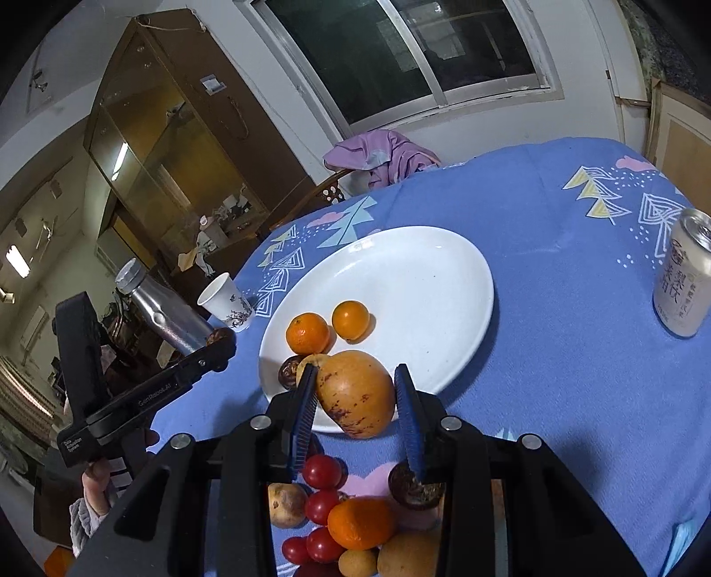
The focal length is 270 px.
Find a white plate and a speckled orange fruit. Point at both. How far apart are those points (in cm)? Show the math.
White plate: at (425, 285), depth ≈ 28.5 cm
Speckled orange fruit: at (307, 331), depth ≈ 27.0 cm
Offset in the image plane ≈ 13.2 cm
Depth offset = 28.5 - 27.0 = 1.5 cm
Straight-line distance = sqrt(offset in the image plane^2 + depth offset^2) = sqrt(13.2^2 + 1.5^2) = 13.3 cm
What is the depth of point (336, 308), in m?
0.272
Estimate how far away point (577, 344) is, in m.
0.164
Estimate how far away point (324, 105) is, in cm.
116.0
